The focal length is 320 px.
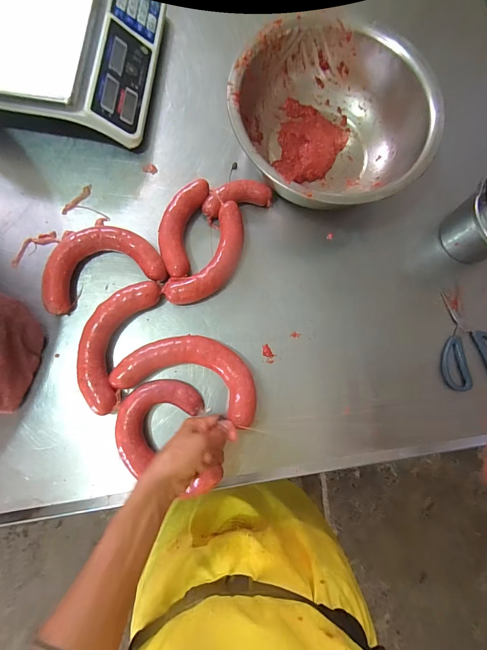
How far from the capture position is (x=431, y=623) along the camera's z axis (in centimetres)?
120.9

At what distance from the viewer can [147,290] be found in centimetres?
51.6

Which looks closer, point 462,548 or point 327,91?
point 327,91

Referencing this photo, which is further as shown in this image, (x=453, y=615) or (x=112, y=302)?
(x=453, y=615)

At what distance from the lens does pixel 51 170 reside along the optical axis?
1.888 ft

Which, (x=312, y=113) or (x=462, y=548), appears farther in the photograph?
(x=462, y=548)

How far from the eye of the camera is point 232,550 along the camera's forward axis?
1.406 feet

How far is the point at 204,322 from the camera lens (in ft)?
1.81

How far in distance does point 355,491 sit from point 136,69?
1505 mm

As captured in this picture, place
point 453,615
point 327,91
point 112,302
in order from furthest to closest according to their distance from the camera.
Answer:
point 453,615
point 327,91
point 112,302

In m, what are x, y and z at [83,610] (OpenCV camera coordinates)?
(-0.154, 0.275, 0.307)

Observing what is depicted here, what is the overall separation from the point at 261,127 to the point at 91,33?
310mm

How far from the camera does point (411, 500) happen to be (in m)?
1.30

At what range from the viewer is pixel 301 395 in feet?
1.79

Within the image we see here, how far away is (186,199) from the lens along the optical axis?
1.794ft

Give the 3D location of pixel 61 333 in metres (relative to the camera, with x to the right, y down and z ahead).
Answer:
(-0.304, 0.014, 0.532)

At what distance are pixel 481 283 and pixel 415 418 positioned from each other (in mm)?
281

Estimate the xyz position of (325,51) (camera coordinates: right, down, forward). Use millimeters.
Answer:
(145, -483, 563)

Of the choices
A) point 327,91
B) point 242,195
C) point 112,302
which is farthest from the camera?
point 327,91

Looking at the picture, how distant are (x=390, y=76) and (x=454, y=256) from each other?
32.8 centimetres

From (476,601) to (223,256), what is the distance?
165.5cm

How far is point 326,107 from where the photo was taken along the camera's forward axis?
62.4 centimetres

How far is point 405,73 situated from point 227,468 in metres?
0.71
